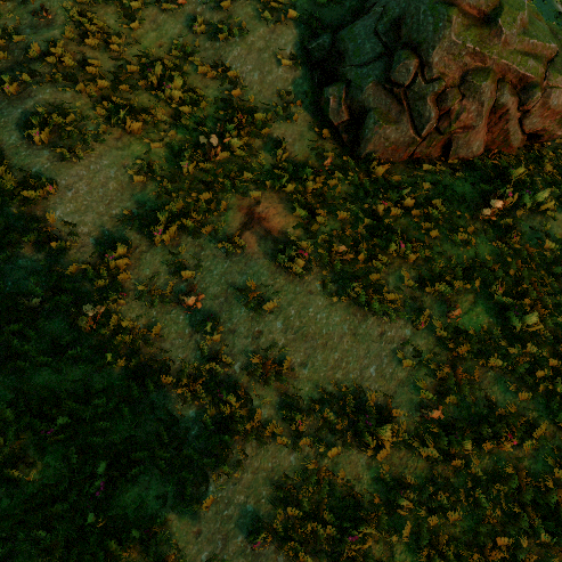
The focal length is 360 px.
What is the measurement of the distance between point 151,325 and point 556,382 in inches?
309

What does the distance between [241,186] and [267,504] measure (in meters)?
6.10

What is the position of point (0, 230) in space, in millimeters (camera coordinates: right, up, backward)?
(-5086, 912, -6134)

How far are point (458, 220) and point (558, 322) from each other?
273cm

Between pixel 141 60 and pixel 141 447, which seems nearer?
pixel 141 447

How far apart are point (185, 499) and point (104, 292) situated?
4.02 m

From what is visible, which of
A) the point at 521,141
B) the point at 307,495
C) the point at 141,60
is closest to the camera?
the point at 307,495

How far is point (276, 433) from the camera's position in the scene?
23.1 ft

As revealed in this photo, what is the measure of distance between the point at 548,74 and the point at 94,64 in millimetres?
9835

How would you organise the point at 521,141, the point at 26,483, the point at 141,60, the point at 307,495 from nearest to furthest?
the point at 26,483 → the point at 307,495 → the point at 141,60 → the point at 521,141

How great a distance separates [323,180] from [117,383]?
6036mm

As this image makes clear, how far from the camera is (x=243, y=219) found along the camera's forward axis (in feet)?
24.7

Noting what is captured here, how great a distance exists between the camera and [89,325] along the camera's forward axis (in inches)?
257

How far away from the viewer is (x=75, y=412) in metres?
6.21

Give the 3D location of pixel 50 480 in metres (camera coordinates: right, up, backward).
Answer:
(-3.77, -3.23, -5.91)

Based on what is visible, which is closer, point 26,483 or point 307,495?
point 26,483

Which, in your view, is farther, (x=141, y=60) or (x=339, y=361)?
(x=141, y=60)

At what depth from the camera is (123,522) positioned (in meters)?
6.21

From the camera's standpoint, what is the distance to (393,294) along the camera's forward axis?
766 cm

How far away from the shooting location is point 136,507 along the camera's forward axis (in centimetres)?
636

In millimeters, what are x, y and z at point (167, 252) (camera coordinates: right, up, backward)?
(-2344, 597, -7225)

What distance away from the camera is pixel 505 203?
817 cm

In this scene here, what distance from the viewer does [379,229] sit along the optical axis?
26.8ft
